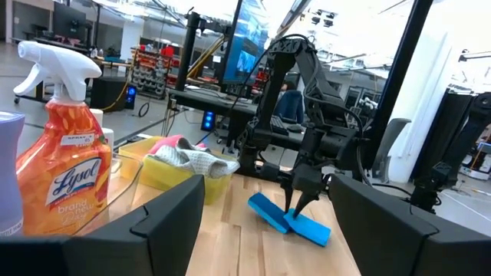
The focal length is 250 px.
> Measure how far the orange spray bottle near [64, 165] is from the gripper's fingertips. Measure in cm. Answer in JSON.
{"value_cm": 30.1}
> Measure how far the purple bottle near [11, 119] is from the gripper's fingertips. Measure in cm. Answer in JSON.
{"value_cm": 25.0}
